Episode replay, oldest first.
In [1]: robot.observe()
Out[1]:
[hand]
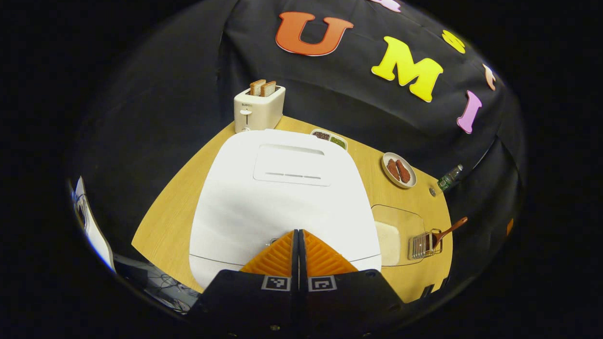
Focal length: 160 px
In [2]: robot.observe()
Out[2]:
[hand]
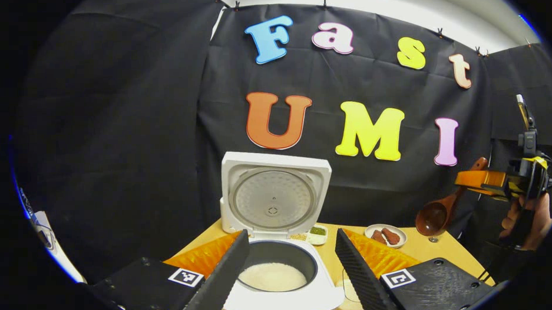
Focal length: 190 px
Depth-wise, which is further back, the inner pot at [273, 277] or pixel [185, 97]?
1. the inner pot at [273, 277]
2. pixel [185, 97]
2
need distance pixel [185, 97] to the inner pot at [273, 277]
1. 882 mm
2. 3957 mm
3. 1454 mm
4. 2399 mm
1
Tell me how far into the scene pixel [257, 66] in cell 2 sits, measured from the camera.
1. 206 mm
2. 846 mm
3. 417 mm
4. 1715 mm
2
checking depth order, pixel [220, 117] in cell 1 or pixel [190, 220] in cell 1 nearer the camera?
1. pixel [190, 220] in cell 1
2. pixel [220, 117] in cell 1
1
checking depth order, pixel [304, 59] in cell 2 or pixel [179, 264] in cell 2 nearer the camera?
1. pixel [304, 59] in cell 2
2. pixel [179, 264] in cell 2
2
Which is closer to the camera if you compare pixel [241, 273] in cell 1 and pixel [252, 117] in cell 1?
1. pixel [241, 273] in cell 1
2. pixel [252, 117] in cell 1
1
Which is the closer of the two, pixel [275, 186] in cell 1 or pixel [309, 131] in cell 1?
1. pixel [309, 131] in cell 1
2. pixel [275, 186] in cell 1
2
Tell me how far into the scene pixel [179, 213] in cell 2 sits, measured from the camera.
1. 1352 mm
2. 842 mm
2
